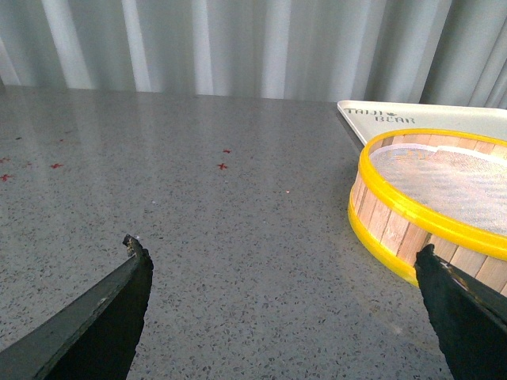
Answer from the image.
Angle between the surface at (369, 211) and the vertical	0°
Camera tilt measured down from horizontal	31°
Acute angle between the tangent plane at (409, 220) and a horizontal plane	90°
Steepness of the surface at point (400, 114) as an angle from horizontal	4°
